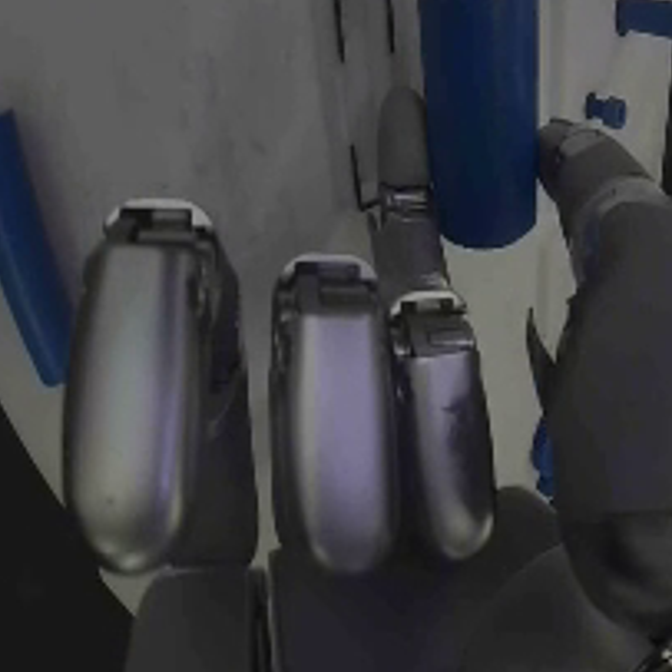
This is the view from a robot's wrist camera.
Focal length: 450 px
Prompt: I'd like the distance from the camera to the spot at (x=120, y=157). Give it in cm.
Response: 11.6cm.

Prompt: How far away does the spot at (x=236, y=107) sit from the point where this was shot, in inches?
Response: That's 4.9in.

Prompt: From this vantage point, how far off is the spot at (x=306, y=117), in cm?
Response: Its depth is about 13.5cm.

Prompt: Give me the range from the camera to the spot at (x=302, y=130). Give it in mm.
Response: Roughly 136mm from the viewpoint.

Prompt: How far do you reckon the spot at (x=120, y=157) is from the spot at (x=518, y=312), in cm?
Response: About 19.1cm.

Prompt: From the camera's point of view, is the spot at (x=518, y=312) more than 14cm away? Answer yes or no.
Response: yes

